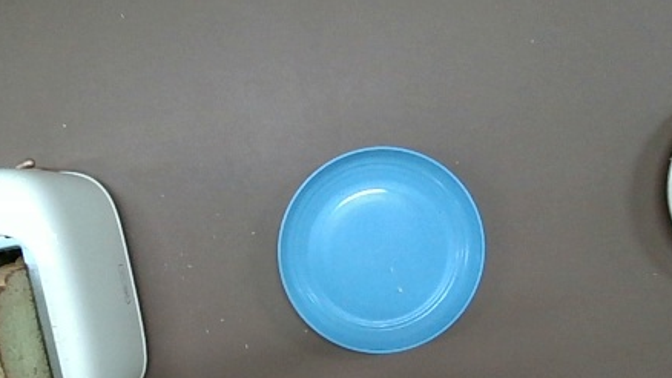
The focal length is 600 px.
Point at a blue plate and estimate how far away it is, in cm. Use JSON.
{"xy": [382, 245], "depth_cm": 58.8}
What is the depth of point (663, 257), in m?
0.587
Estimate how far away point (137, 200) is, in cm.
59.6
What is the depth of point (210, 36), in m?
0.575
